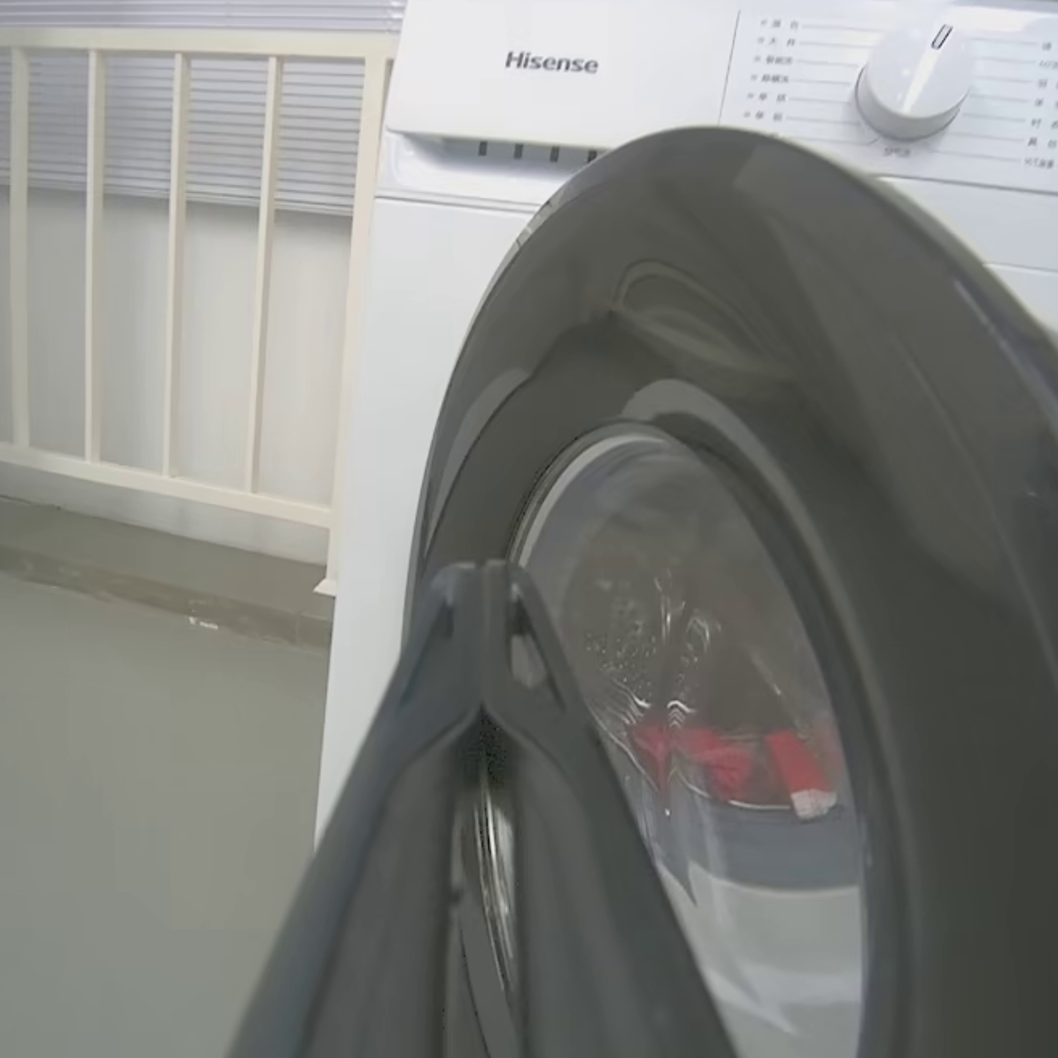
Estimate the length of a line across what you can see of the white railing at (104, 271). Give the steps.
Real size ~ 79.6 cm
Endpoints: (87, 480), (125, 31)
Size in the image = sqrt((125 - 87)**2 + (480 - 31)**2) = 451 px
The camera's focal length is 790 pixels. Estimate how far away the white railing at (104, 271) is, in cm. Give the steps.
Depth = focal length * real size / size in the image = 790 * 79.6 / 451 = 139.4 cm
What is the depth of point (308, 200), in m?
1.321
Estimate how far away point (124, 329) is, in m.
1.470
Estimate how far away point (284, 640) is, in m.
1.437
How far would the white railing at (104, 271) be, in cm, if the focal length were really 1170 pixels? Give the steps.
Depth = focal length * real size / size in the image = 1170 * 79.6 / 451 = 206.5 cm
